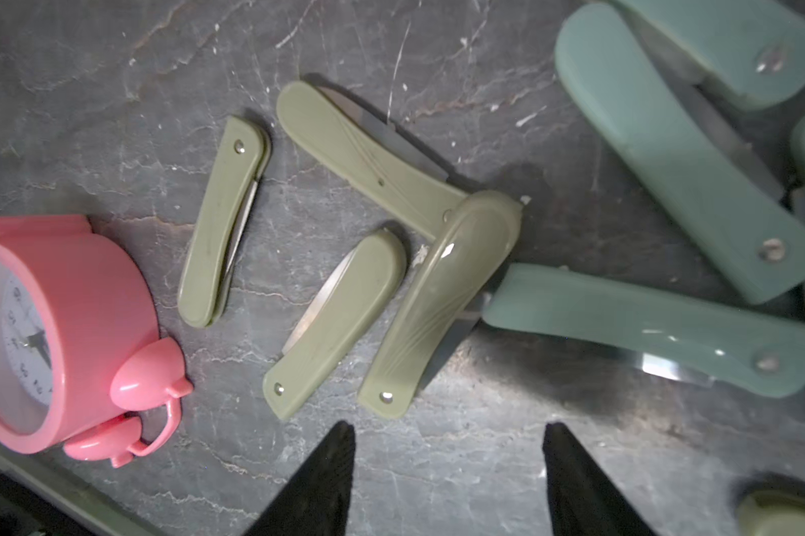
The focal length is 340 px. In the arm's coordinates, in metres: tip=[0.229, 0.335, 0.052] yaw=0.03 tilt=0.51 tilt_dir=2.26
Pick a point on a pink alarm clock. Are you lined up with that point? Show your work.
Pink alarm clock: at (81, 363)
Going straight down, the gripper lands at: (488, 375)
Gap right in the image ≈ -0.189 m
Gap up in the image ≈ -0.009 m (measured parallel to the ground, though from here the point appears above the landing spot)
Image right, in the arm's axes = (cos(yaw), sin(yaw)) = (cos(0.03), sin(0.03)) = (1.000, 0.030)
Image up, in the arm's axes = (-sin(yaw), cos(yaw)) = (-0.030, 1.000)
Move = gap right × image right + gap up × image up = -0.189 × (1.000, 0.030) + (-0.009) × (-0.030, 1.000) = (-0.189, -0.015) m
Goal = tip + move = (0.229, 0.335) + (-0.189, -0.015) = (0.040, 0.320) m
Length of the move = √((-0.189)² + (-0.015)²) = 0.190 m
Lined up (within 0.02 m)? 0.190 ≥ 0.02, so no
